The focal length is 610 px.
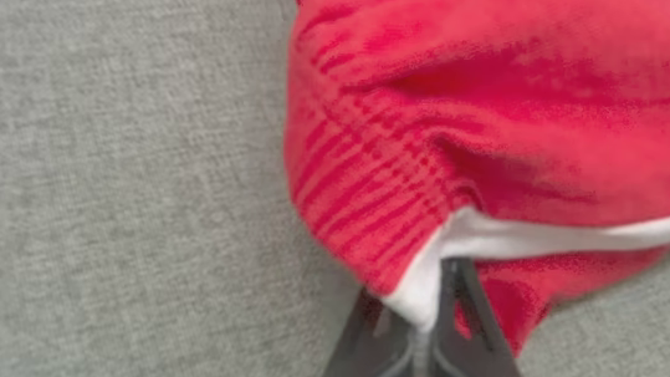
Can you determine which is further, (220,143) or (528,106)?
(220,143)

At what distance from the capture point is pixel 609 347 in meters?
0.11

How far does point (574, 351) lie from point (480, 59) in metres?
0.06

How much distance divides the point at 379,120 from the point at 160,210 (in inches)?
1.72

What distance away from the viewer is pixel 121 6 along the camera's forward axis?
5.44 inches

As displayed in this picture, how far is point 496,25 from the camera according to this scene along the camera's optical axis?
99 millimetres

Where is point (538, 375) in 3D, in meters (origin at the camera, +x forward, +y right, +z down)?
(0.108, 0.038, 0.035)

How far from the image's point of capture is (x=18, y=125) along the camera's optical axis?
0.384 feet

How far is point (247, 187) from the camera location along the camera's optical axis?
4.66 inches

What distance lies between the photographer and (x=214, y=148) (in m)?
0.12

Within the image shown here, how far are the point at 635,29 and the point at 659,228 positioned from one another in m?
0.04

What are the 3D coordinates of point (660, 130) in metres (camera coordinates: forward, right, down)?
(0.107, 0.060, -0.011)

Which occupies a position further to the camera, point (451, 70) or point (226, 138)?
point (226, 138)

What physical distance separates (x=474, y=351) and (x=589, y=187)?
3.9 centimetres

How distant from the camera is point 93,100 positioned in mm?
123

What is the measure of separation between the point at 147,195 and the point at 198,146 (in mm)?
14

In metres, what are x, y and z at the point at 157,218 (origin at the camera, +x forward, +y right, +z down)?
(0.112, -0.031, 0.005)

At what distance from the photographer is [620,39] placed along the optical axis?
0.10 metres

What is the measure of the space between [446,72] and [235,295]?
52mm

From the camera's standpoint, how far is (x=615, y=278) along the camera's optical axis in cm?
11.5
